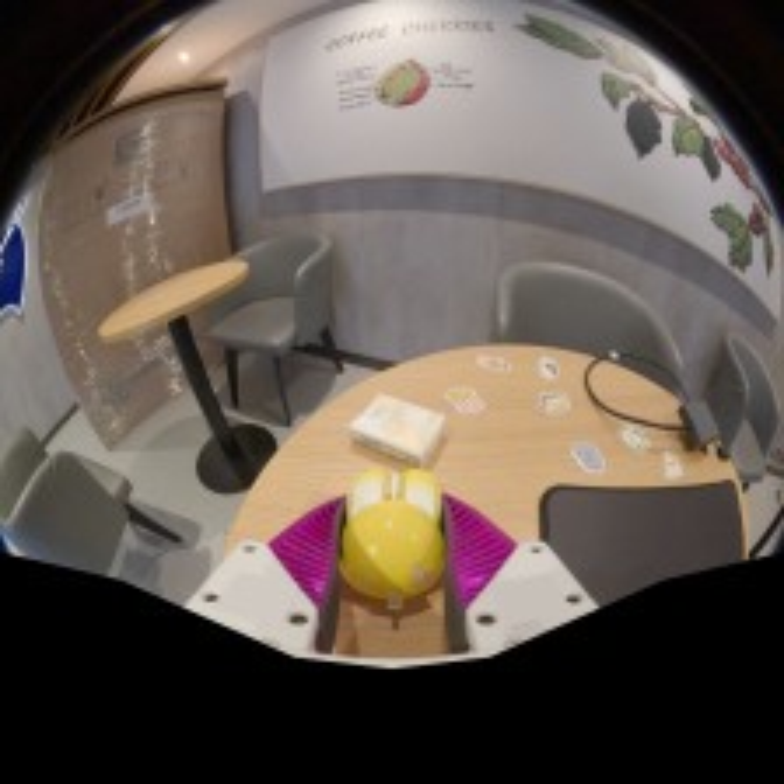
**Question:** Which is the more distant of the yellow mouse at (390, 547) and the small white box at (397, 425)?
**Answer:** Comparing the yellow mouse at (390, 547) with the small white box at (397, 425), the object at greater depth is the small white box.

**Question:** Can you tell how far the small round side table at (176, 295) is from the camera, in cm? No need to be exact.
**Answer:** From where the picture was taken, the small round side table at (176, 295) is about 65 centimeters away.

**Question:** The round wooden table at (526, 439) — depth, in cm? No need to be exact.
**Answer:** The distance between the lens and the round wooden table at (526, 439) is 25 centimeters.

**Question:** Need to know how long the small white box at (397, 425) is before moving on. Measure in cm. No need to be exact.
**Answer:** At full length, the small white box at (397, 425) measures close to 7 centimeters.

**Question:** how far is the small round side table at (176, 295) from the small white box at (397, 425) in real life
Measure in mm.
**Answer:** The distance of the small white box at (397, 425) from the small round side table at (176, 295) is about 771 millimeters.

